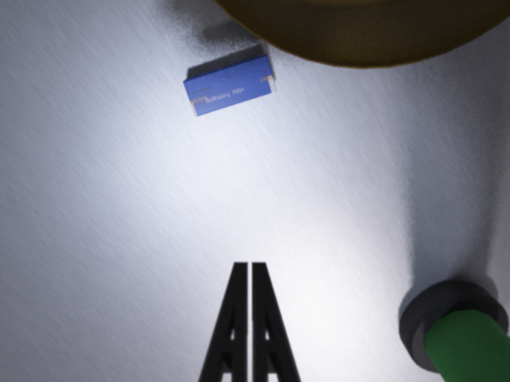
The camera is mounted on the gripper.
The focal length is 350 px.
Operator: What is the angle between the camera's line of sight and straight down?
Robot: approximately 23 degrees
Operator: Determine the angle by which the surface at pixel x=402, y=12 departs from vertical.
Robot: approximately 61 degrees
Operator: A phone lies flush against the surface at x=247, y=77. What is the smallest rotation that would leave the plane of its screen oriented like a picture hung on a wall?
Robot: approximately 90 degrees
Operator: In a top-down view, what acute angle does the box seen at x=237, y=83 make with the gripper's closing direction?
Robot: approximately 17 degrees
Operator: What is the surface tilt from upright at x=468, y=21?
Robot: approximately 42 degrees
